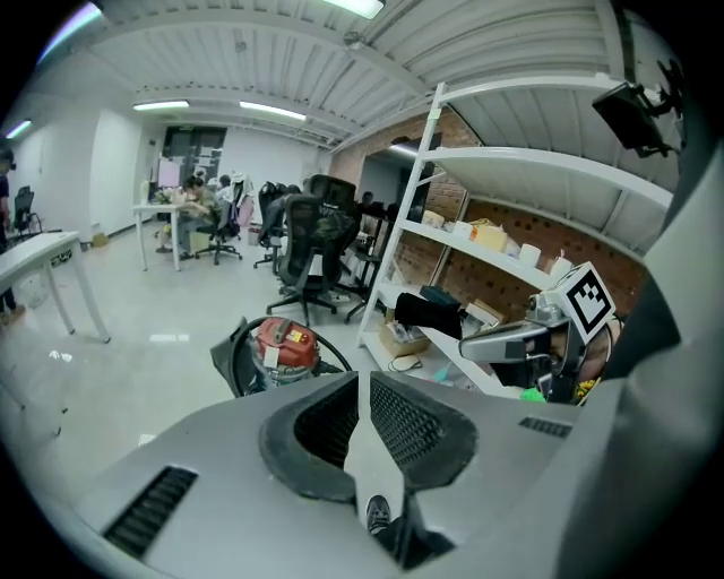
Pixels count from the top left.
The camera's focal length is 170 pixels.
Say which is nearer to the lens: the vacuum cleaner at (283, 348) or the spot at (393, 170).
The vacuum cleaner at (283, 348) is the nearer one.
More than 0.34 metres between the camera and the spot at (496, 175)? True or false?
true
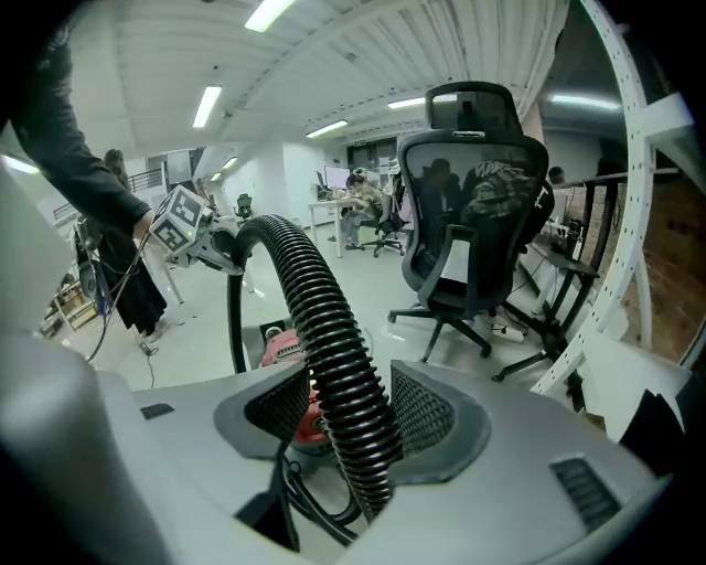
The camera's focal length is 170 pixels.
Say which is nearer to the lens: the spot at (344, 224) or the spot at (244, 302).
The spot at (244, 302) is the nearer one.
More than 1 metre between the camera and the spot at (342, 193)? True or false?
true
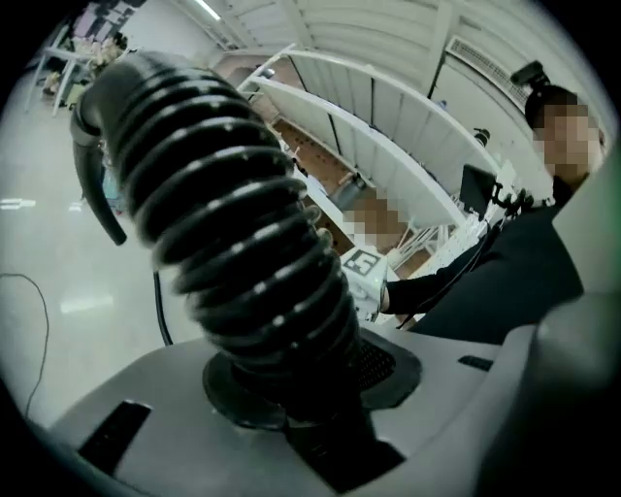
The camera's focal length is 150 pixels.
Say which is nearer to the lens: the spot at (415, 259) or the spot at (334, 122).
The spot at (334, 122) is the nearer one.
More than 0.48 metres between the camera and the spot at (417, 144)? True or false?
true
